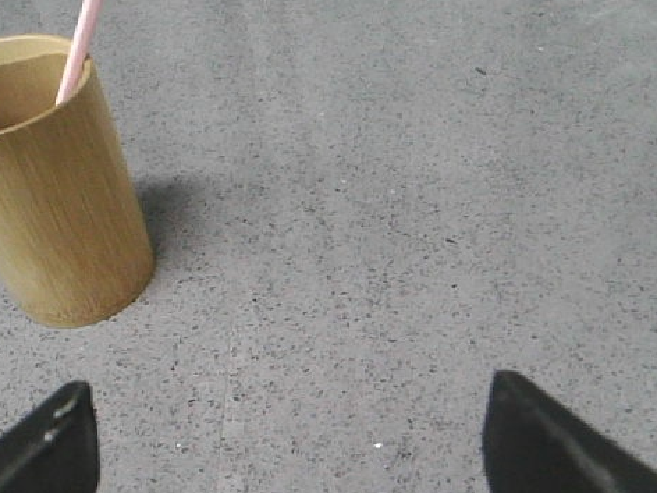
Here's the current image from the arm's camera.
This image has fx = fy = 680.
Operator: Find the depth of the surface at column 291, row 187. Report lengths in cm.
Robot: Somewhere near 42.8 cm.
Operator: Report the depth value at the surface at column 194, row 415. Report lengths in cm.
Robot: That's 32.0 cm.
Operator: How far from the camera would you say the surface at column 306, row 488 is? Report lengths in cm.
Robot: Around 29.6 cm.
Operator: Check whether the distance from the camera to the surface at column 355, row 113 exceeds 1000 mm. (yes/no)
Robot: no
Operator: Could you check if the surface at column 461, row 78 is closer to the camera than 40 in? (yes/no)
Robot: yes
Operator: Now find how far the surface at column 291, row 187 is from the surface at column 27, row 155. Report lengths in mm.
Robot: About 184 mm, straight-line.
